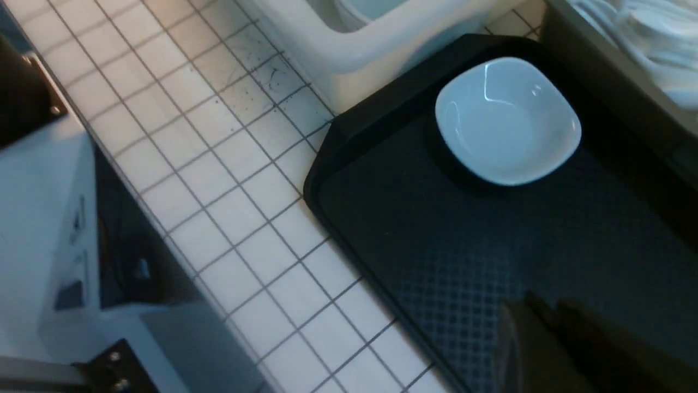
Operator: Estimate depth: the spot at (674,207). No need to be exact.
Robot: It's 47 centimeters away.
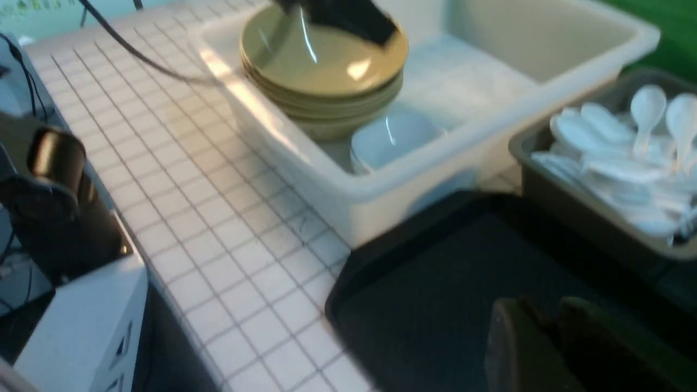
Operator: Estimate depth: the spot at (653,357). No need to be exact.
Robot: It's 9 centimeters away.
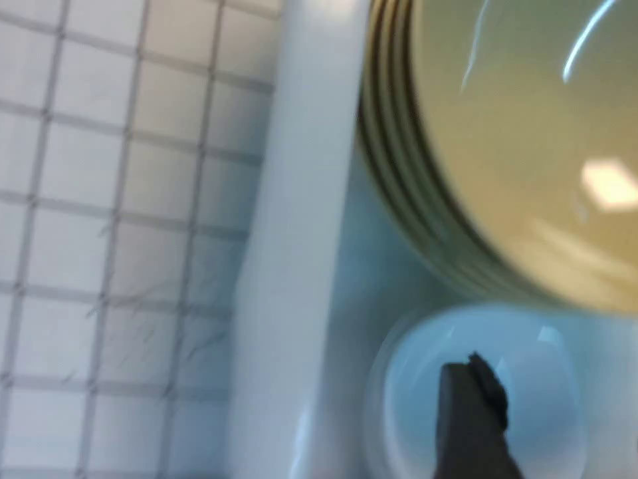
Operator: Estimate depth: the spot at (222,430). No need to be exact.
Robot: It's 34 centimeters away.
